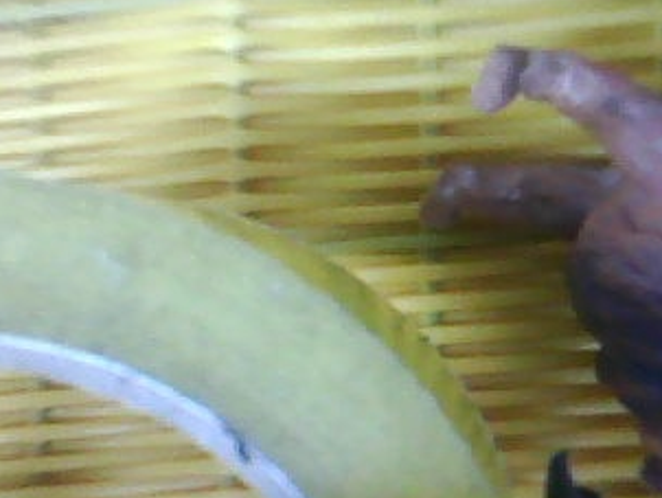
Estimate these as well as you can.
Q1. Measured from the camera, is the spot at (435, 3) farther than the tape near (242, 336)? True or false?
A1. True.

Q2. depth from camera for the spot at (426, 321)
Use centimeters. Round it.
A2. 18

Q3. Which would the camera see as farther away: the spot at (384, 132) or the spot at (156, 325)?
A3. spot at (384, 132)

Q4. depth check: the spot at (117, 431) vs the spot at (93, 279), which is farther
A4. spot at (117, 431)

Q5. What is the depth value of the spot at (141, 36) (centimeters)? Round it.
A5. 19

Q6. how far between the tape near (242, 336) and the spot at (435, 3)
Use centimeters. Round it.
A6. 10

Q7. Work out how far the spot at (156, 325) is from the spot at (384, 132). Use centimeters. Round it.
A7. 10

